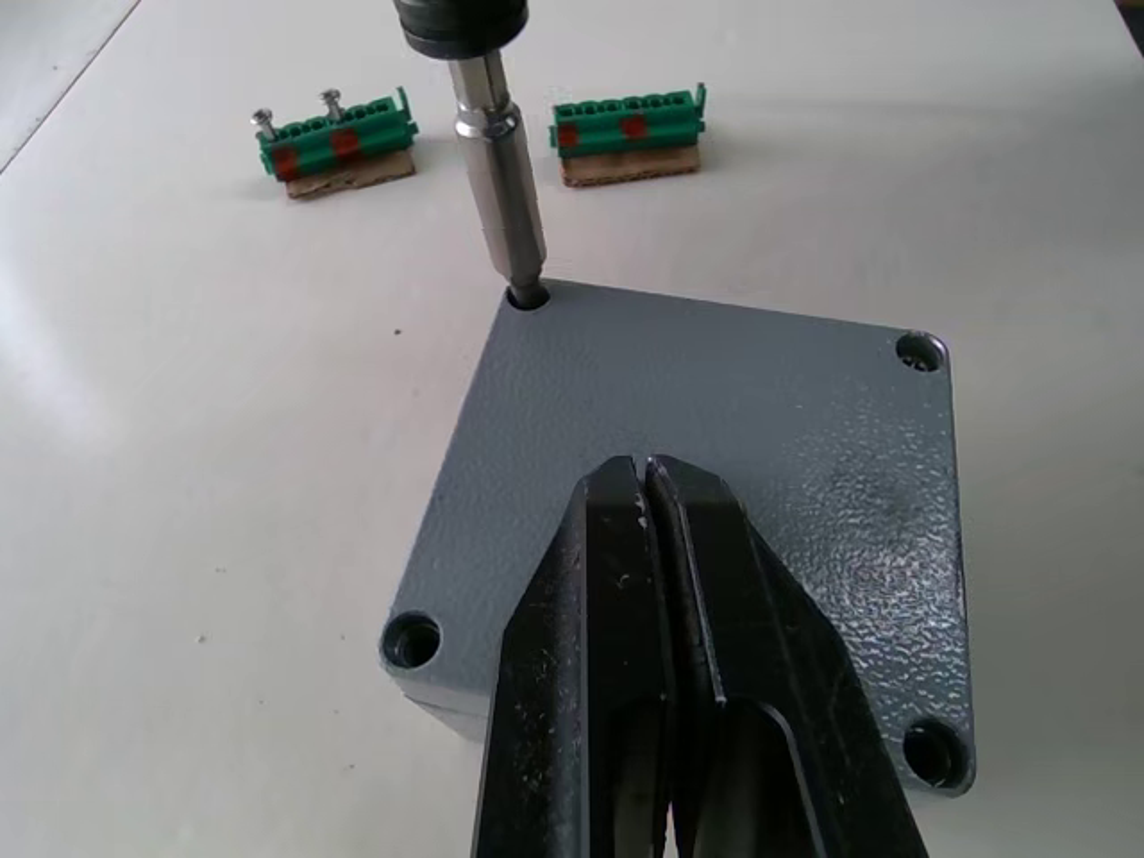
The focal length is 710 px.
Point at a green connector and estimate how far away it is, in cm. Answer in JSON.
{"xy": [630, 124], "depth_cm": 21.8}
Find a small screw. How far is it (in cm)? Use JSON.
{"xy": [328, 97], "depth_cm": 21.8}
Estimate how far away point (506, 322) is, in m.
0.124
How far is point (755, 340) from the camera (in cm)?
11.9
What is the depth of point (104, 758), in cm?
14.4
